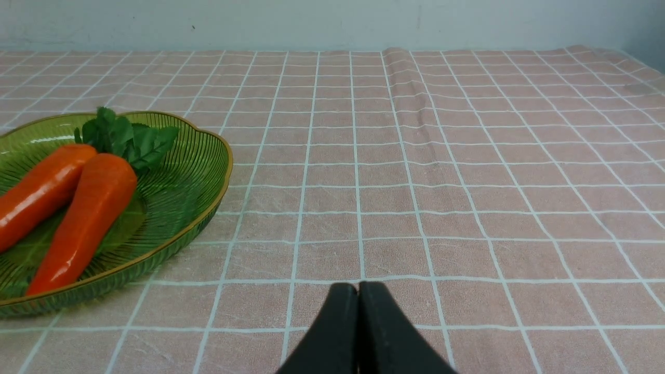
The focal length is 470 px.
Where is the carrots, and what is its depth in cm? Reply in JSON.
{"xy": [39, 192], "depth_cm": 33.3}
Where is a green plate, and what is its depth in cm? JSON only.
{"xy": [197, 176], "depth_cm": 40.0}
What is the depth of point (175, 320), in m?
0.28
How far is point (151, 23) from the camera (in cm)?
69.4
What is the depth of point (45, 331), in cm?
27.6
